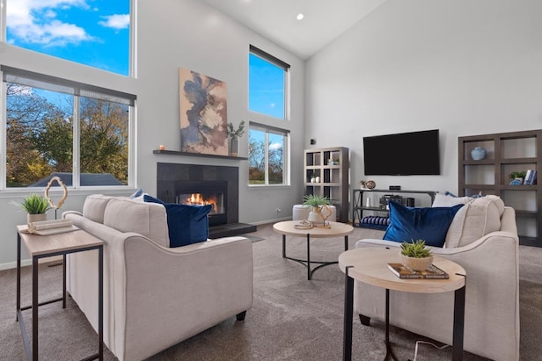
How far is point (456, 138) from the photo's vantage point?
519cm

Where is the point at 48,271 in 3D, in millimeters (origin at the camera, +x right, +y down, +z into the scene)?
(-2386, 983, 3146)

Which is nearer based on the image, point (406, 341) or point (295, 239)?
point (406, 341)

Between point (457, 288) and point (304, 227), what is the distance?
6.82ft

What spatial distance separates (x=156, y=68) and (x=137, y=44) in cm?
39

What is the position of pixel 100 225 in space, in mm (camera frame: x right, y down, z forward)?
(-1045, 275, 1792)

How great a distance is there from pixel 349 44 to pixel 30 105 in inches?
240

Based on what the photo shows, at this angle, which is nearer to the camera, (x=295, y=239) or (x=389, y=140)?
(x=295, y=239)

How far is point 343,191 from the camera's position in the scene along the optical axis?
21.2 ft

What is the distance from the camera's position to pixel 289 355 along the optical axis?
1664 mm

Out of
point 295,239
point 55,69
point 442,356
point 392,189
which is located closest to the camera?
point 442,356

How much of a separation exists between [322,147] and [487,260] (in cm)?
570

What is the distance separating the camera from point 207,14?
17.1 ft

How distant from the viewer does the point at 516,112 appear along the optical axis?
15.2 feet

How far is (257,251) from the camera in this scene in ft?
13.0

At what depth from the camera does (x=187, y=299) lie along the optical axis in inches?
65.9

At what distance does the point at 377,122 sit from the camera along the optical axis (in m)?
6.19

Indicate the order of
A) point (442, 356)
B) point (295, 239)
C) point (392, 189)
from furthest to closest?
point (392, 189) → point (295, 239) → point (442, 356)

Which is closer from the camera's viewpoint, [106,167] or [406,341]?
[406,341]

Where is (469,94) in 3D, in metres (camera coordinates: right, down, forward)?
(3.52, -1.53, 5.06)

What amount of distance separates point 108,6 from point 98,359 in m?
4.44

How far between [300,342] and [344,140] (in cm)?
552

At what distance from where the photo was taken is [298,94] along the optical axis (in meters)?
7.31
